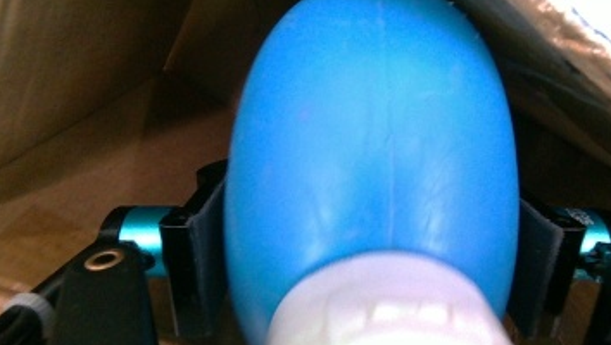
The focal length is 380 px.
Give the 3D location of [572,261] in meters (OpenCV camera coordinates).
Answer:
(0.052, 0.017, 0.070)

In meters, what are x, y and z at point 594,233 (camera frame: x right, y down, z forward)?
(0.058, 0.012, 0.072)

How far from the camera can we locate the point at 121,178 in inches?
4.71

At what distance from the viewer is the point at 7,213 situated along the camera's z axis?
0.088 metres

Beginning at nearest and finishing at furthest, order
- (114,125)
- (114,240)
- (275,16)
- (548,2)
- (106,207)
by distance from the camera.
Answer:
(548,2) → (114,240) → (106,207) → (114,125) → (275,16)

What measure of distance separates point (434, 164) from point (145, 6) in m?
0.121

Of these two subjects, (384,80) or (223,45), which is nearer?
(384,80)

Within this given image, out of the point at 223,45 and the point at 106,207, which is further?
the point at 223,45

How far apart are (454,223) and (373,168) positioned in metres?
0.017

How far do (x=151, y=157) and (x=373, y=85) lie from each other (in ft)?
0.322

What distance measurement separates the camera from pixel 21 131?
3.73 inches

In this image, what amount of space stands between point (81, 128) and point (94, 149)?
0.41 inches

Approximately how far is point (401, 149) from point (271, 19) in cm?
16.0

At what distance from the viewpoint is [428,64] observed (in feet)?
0.222

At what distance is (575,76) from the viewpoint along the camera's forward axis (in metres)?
0.060

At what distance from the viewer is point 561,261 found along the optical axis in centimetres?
7.0

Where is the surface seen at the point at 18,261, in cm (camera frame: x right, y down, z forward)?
(-5.6, 1.7, 7.5)

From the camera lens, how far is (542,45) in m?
0.059

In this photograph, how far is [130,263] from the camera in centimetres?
6.6

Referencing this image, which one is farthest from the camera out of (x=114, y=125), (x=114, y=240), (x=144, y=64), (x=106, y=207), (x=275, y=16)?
(x=275, y=16)

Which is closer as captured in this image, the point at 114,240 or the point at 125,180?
the point at 114,240

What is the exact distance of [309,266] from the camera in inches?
2.49

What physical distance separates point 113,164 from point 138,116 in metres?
0.038
